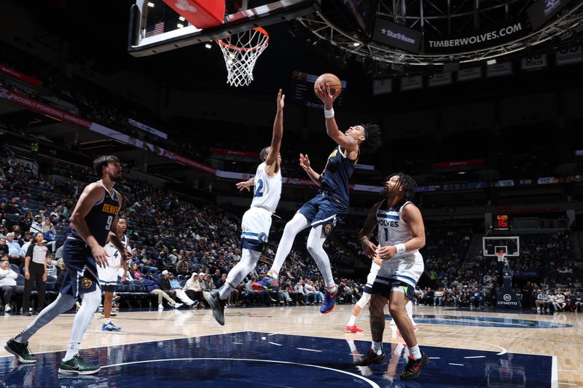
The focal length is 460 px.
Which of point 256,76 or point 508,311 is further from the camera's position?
point 256,76

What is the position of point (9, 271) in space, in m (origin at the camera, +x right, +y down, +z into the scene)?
(-5.94, 1.63, 9.77)

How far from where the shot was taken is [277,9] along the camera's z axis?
5.46m

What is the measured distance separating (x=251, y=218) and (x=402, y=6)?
12587 millimetres

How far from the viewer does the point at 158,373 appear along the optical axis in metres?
4.15

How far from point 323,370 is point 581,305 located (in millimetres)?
21421

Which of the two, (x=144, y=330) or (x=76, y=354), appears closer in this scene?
(x=76, y=354)

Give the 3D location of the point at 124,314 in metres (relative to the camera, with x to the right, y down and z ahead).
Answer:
(-3.88, 2.80, 10.73)

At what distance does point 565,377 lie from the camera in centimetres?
446

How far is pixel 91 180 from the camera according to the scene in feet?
74.3

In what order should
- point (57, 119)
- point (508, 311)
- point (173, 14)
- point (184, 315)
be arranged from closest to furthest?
point (173, 14)
point (184, 315)
point (508, 311)
point (57, 119)

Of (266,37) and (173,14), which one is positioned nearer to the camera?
(173,14)

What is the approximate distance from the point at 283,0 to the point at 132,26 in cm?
223

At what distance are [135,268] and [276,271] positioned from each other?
9264mm

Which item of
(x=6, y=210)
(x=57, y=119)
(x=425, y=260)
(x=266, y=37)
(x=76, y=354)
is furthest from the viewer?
(x=425, y=260)

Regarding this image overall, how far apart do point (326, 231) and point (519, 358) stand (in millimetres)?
2923

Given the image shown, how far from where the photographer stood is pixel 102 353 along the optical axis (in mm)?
5082

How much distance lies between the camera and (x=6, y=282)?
32.3 feet

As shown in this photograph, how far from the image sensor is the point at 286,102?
3319 cm

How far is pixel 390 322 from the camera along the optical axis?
11.0 metres

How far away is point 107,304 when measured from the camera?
7598 millimetres

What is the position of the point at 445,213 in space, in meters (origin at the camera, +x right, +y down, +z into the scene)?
(12.58, 1.61, 37.81)

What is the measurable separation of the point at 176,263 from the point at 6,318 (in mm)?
7082
